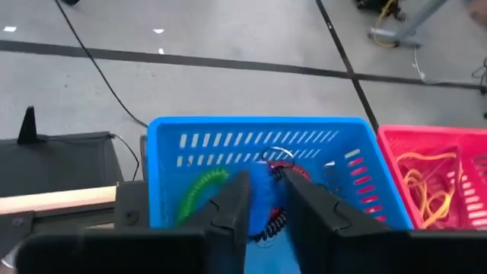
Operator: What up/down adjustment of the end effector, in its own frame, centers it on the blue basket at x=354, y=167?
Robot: Down: 3.0 cm
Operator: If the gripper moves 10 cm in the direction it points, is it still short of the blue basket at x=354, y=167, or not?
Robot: No
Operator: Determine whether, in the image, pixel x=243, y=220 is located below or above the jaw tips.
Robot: Below
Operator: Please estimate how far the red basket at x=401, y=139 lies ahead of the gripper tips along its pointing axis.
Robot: 9.8 cm
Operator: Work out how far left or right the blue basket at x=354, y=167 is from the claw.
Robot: Right: 7.3 cm
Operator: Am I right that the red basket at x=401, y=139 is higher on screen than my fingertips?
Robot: Yes
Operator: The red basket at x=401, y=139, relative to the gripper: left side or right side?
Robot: Right
